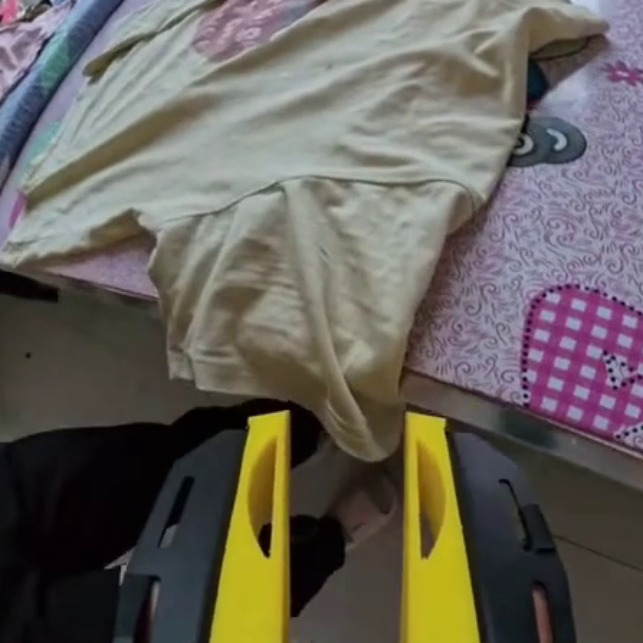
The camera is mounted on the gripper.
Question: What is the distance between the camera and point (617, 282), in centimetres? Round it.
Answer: approx. 20 centimetres

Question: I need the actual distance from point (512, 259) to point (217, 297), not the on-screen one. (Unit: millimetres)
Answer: approx. 200 millimetres

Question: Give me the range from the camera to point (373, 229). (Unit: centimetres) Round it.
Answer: approx. 26 centimetres

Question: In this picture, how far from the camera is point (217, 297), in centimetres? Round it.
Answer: approx. 30 centimetres

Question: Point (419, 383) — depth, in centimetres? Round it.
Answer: approx. 24 centimetres

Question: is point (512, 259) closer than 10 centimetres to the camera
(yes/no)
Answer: no

